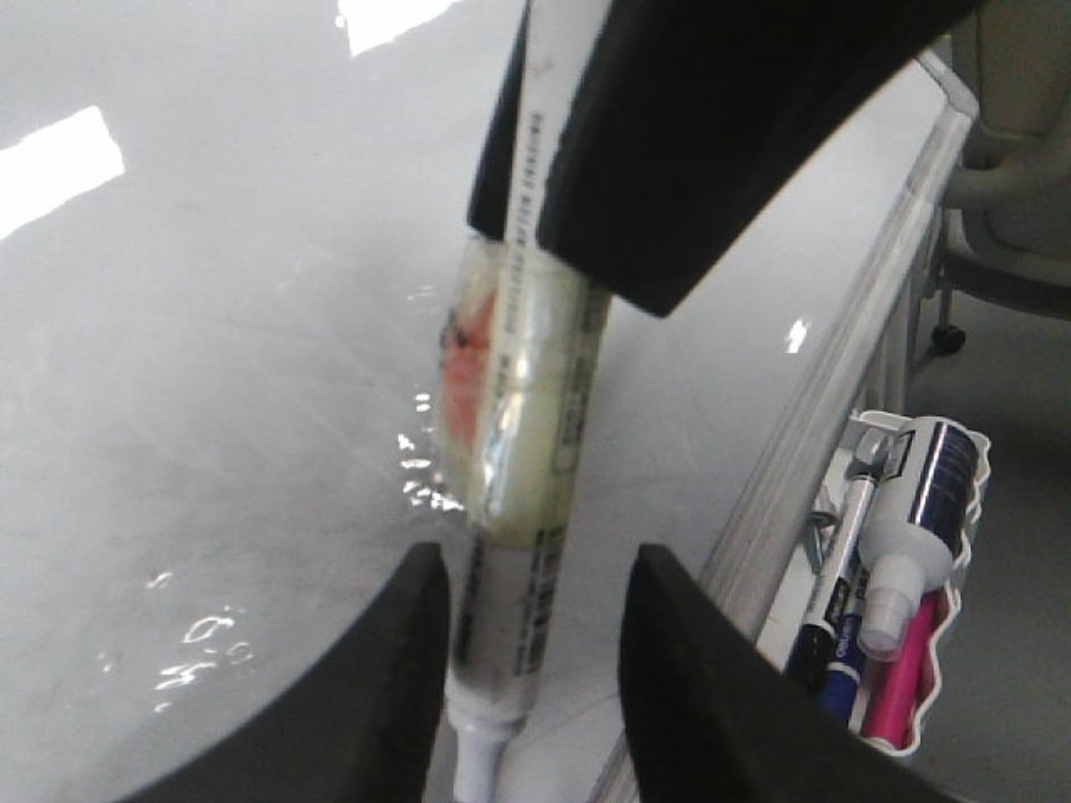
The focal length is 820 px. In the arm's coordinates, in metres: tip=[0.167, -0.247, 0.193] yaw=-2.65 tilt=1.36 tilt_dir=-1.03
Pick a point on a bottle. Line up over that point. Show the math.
Bottle: at (921, 504)
Where the gripper would land: (533, 602)
Gap right in the image ≈ 0.154 m
Gap up in the image ≈ 0.224 m
Image right, in the arm's axes = (cos(yaw), sin(yaw)) = (cos(-2.65), sin(-2.65)) = (-0.882, -0.472)
Image up, in the arm's axes = (-sin(yaw), cos(yaw)) = (0.472, -0.882)
Move = gap right × image right + gap up × image up = 0.154 × (-0.882, -0.472) + 0.224 × (0.472, -0.882) = (-0.030, -0.270) m
New position = tip + move = (0.167, -0.247) + (-0.030, -0.270) = (0.137, -0.517) m
Distance to move = √((-0.030)² + (-0.270)²) = 0.272 m
Lined up before the move (within 0.02 m)? 0.272 ≥ 0.02, so no
